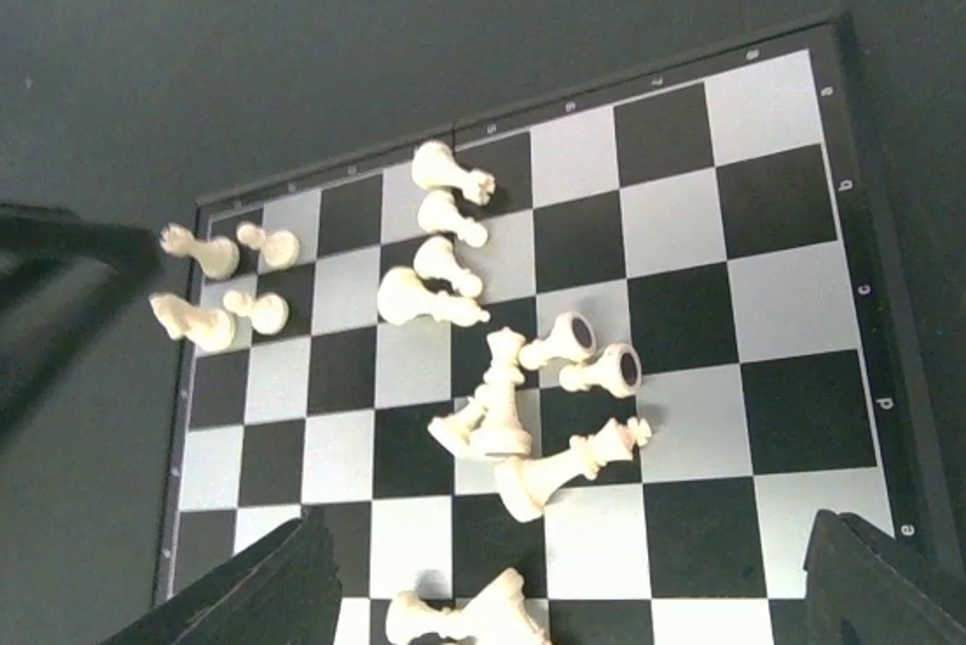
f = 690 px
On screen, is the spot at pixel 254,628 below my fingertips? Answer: Yes.
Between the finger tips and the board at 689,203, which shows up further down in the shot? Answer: The finger tips.
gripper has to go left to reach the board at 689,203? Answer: No.
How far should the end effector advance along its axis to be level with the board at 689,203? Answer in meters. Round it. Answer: ~0.14 meters.
